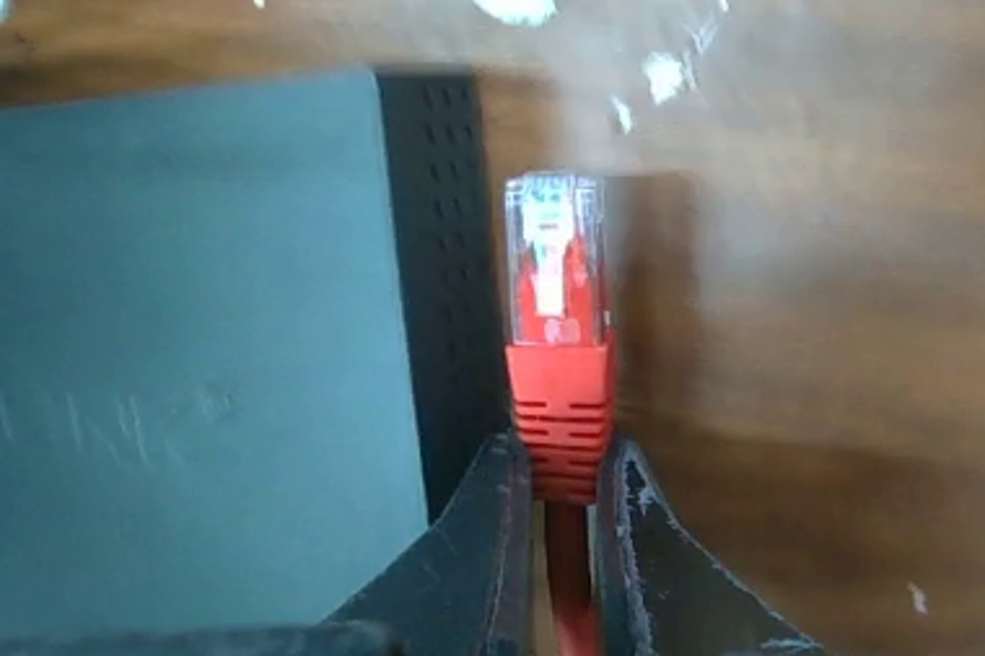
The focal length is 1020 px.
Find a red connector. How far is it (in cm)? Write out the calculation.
Position in the image: (558, 276)
Opposite edges: (559, 175), (559, 654)
Span in the image = 654 - 175 = 479 px
True span: about 6.5 cm
Depth = focal length * true span / span in the image = 1020 * 6.5 / 479 = 13.8 cm
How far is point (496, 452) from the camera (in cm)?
13.8
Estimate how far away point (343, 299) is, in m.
0.14
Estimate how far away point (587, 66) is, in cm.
14.2
